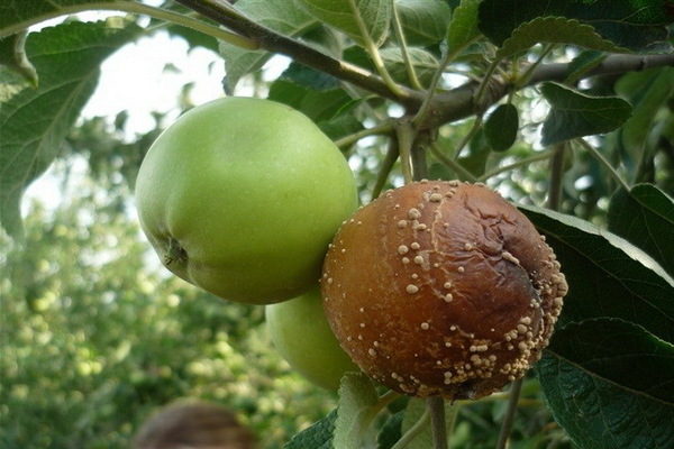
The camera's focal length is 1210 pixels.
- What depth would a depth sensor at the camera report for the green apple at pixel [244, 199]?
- 347mm
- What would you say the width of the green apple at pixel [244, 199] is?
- 63mm
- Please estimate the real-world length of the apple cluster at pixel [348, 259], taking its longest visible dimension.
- 126mm
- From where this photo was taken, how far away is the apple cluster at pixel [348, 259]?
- 338mm
